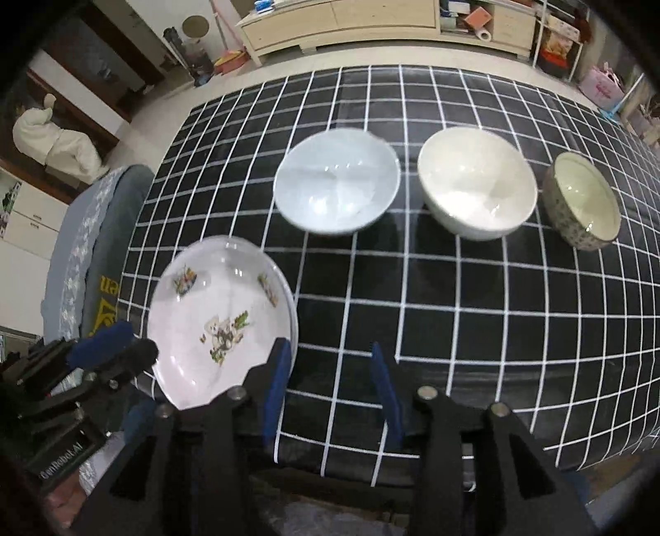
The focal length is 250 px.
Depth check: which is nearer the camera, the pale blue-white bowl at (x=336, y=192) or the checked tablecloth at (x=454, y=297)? the checked tablecloth
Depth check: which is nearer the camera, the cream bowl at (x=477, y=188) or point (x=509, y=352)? point (x=509, y=352)
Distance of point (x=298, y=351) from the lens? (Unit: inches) 9 in
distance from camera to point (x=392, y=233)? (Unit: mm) 233 mm
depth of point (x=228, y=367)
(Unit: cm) 23 cm
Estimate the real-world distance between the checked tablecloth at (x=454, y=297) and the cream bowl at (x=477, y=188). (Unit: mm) 112 mm
